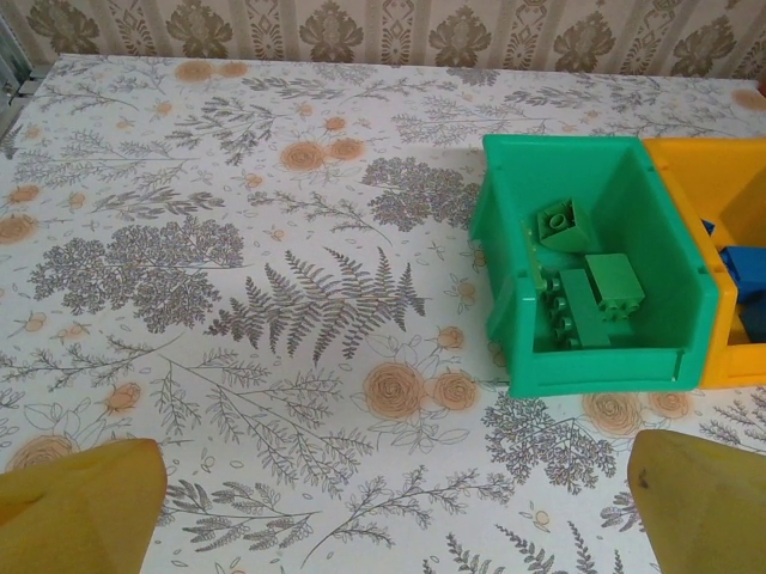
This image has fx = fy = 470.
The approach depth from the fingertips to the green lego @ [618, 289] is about 22.2 cm.
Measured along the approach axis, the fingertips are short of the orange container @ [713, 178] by 30.6 cm.
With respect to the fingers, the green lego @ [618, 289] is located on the right.
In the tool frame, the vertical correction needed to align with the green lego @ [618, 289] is 7.1 cm down.
